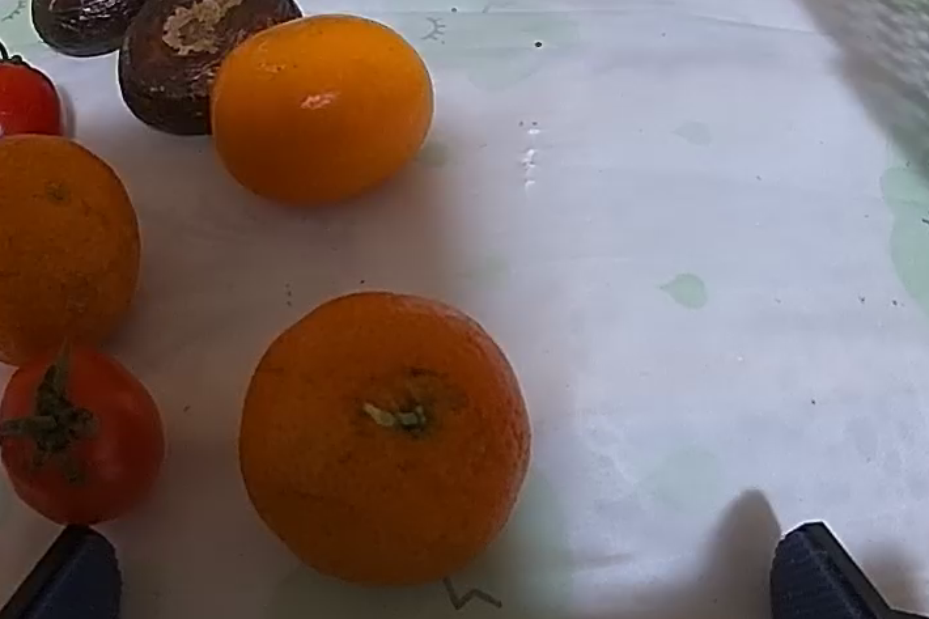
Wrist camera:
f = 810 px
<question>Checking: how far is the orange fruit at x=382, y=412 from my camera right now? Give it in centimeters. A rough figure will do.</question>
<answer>I'd say 9cm.</answer>
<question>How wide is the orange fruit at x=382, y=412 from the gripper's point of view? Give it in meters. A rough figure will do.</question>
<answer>About 0.04m.</answer>
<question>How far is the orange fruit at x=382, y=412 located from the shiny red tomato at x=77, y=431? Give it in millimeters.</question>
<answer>About 44mm.</answer>
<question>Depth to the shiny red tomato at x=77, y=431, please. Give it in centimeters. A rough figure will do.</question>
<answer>Approximately 10cm.</answer>
